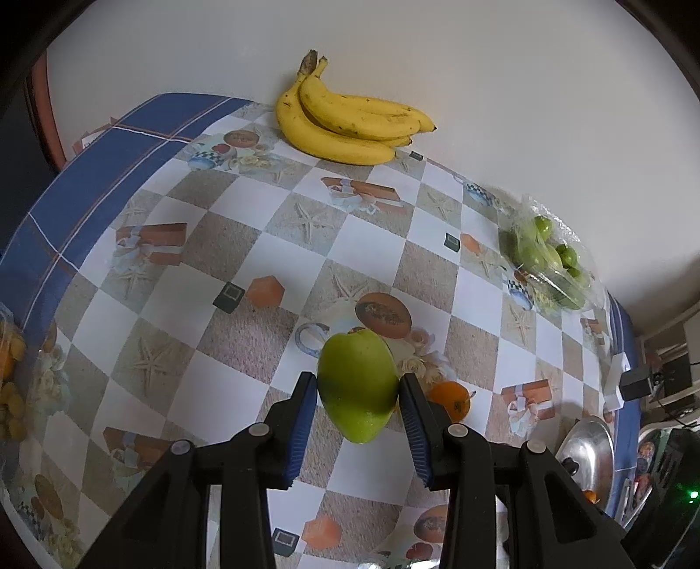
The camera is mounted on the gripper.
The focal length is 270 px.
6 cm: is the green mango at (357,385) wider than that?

no

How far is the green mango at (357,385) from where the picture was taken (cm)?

10.9 cm

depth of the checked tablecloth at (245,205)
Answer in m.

0.242 m

